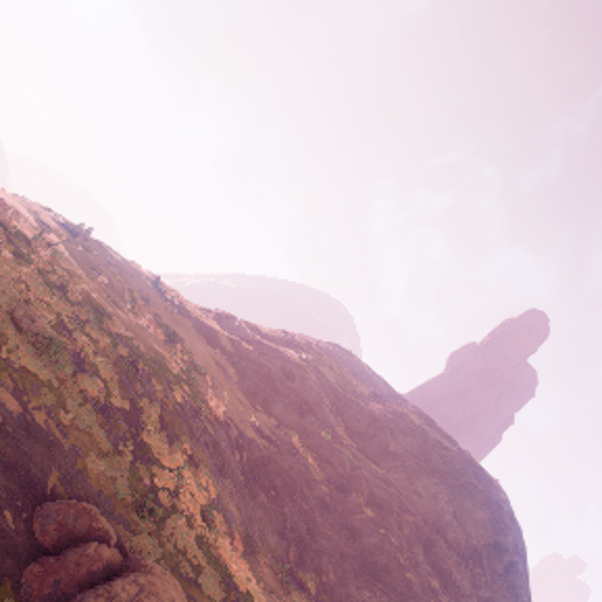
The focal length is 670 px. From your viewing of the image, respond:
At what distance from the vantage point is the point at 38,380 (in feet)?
58.6

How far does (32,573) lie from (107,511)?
12.2 ft

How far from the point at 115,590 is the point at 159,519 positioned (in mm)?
5780

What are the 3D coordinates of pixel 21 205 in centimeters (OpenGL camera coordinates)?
(-1249, 412, -2952)

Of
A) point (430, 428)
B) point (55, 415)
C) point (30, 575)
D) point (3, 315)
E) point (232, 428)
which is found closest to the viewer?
point (30, 575)

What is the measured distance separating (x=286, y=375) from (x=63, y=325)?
23.3 meters

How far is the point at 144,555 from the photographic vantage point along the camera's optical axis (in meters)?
17.5

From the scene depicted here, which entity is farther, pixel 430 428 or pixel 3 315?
pixel 430 428

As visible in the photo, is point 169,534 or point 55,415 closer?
point 55,415

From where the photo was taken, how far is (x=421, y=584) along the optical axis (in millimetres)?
36088

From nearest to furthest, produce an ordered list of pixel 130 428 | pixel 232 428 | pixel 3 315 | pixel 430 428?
1. pixel 3 315
2. pixel 130 428
3. pixel 232 428
4. pixel 430 428

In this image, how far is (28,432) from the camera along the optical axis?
1619 cm

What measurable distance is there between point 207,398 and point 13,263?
1137 centimetres

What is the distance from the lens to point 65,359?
2038 centimetres

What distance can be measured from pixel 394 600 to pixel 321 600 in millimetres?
5442

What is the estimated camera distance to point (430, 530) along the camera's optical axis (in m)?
41.8

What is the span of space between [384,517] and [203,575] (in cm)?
2134

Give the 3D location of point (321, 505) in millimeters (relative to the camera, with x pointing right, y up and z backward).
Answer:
(1004, -10860, -34220)

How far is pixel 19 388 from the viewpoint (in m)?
16.9

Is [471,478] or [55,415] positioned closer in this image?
[55,415]

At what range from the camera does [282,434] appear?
1466 inches

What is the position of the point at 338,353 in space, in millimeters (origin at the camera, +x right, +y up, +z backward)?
(3429, -5377, -64915)

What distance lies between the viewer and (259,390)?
40138mm
